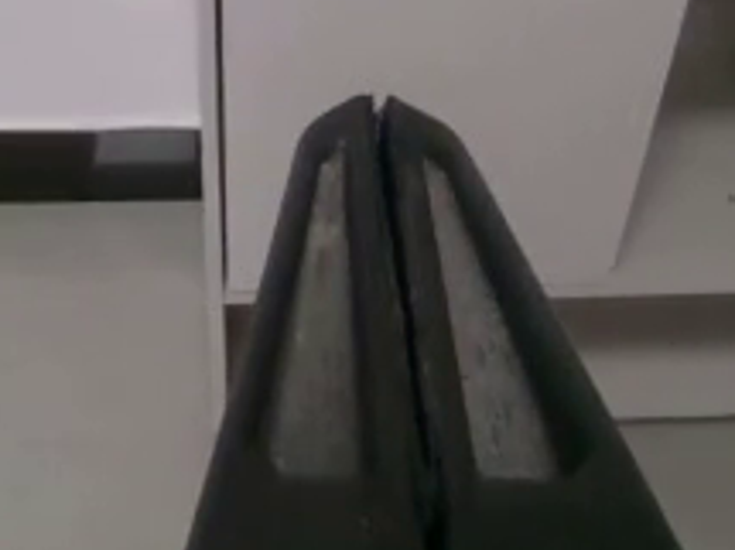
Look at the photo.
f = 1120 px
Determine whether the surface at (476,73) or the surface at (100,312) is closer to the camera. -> surface at (476,73)
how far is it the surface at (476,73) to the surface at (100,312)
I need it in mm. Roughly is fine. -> 331
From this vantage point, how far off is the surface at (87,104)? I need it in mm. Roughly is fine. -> 732
